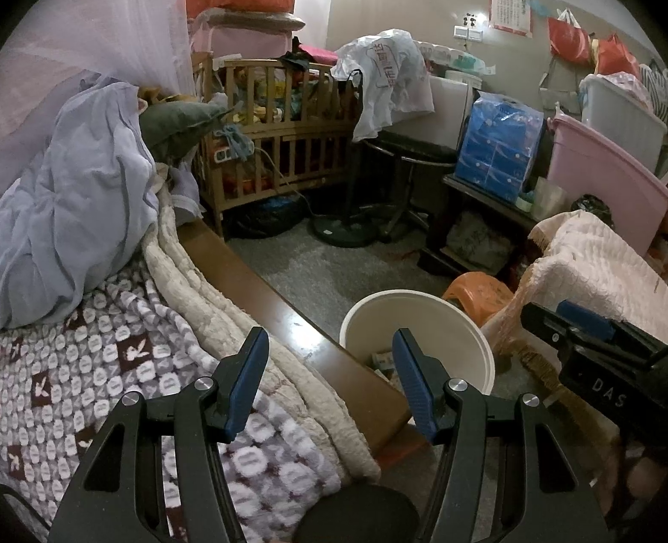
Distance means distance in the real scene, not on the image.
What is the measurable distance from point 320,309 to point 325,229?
0.484 metres

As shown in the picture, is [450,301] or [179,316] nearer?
[179,316]

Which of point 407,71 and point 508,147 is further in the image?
point 407,71

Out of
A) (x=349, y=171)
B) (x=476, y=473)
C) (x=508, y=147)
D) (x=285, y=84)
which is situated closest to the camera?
(x=476, y=473)

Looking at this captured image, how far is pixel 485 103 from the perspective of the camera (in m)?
0.706

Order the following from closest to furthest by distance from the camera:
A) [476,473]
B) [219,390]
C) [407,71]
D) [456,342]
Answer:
[476,473]
[219,390]
[456,342]
[407,71]

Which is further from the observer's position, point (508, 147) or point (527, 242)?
point (527, 242)

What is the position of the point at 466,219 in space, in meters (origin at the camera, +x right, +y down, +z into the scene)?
(0.543, -0.213, 0.969)

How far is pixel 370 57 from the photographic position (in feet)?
2.454

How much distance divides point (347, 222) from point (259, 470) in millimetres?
1256

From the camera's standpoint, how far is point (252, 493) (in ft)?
0.445

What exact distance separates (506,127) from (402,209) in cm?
73.4

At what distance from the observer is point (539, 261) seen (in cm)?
42.2

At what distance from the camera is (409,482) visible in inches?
18.88

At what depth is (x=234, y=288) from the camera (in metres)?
0.335

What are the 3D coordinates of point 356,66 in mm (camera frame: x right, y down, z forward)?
(89, -794, 795)

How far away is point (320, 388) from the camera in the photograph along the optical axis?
214 millimetres

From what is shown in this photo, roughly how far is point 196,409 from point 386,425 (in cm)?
20.1

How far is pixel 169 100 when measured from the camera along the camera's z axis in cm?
36.8

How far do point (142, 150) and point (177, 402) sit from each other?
0.385 meters

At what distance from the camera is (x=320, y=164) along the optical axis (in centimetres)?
125.5

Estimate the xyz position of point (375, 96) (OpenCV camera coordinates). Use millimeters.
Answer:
(163, -669, 846)

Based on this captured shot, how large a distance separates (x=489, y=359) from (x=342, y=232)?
995mm
